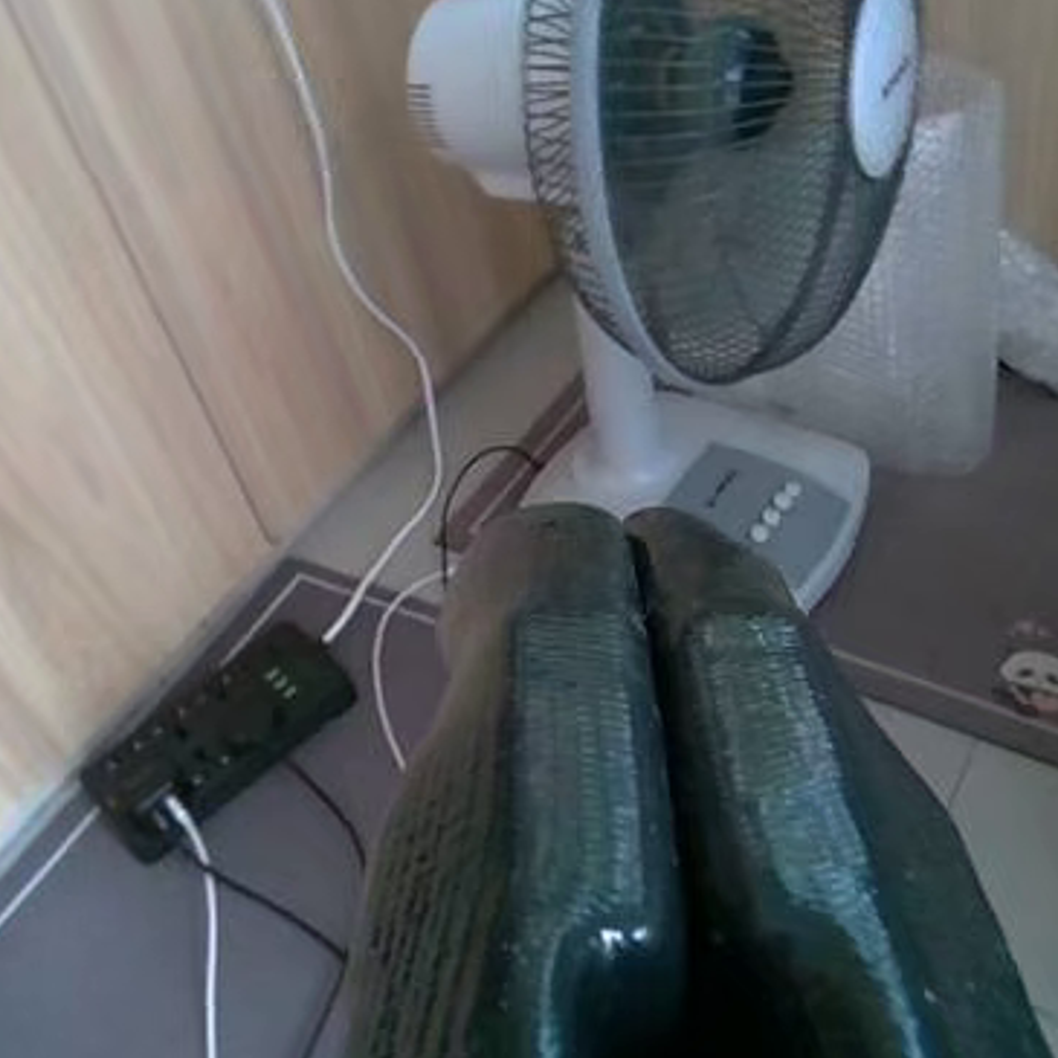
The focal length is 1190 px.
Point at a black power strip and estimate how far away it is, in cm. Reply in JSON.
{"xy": [224, 729], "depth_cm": 85.8}
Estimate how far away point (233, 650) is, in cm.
95.5
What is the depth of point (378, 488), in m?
1.060
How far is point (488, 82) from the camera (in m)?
0.674
